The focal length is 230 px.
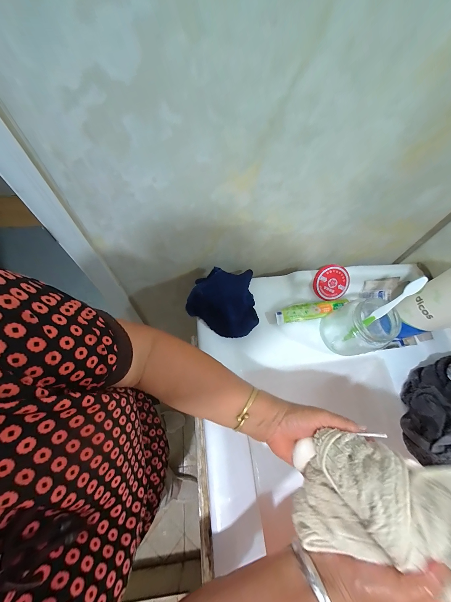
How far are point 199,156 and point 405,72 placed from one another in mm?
216

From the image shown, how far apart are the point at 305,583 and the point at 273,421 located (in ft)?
0.450

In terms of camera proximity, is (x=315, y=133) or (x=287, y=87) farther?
(x=315, y=133)

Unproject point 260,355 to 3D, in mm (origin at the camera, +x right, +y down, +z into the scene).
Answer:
(64, 99, 418)

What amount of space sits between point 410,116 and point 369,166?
59 mm

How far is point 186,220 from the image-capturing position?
354 millimetres

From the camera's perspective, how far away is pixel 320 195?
33.7cm

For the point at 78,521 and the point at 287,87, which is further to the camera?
the point at 287,87

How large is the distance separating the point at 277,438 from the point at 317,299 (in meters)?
0.271

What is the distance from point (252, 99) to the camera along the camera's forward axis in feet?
0.750

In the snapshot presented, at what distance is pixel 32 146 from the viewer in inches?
9.43

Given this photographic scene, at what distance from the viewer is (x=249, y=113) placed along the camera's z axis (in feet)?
0.782

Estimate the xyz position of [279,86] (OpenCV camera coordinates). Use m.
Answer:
(0.053, -0.209, 0.222)

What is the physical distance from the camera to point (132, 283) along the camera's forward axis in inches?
19.30

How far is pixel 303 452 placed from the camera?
27.0 centimetres

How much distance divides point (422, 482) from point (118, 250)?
0.496m

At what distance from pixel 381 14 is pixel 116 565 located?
0.528 m

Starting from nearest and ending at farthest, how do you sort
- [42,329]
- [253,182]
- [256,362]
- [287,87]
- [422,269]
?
[42,329], [287,87], [253,182], [256,362], [422,269]

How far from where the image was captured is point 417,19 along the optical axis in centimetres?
18.9

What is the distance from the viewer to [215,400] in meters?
0.288

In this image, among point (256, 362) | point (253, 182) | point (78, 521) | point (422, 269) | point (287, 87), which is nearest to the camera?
point (78, 521)

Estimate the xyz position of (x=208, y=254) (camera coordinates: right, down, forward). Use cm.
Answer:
(-3.3, -8.8, 43.5)

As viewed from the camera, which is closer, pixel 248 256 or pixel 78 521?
pixel 78 521
